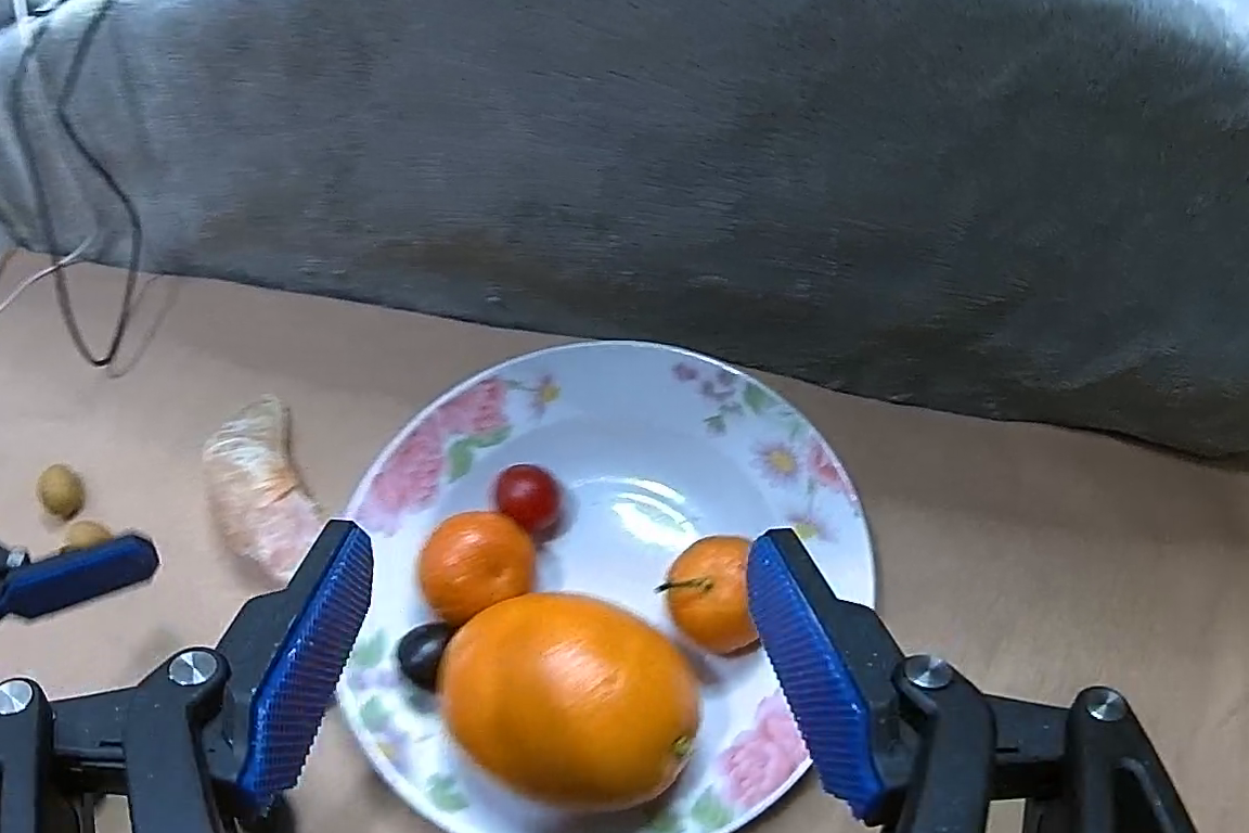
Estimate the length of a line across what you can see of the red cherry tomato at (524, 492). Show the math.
Actual size ≈ 2.5 cm
Opposite edges: (499, 474), (558, 517)
Apparent size = √((558 - 499)² + (517 - 474)²) = 73 px
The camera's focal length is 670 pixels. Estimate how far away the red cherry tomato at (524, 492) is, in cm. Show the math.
Distance from the camera = focal length · actual size / apparent size = 670 · 2.5 / 73 = 22.9 cm
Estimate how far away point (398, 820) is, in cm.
18.3
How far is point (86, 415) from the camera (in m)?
0.315
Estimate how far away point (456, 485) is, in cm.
24.1
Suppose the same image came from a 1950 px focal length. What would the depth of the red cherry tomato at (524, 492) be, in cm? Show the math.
Distance from the camera = focal length · actual size / apparent size = 1950 · 2.5 / 73 = 66.8 cm
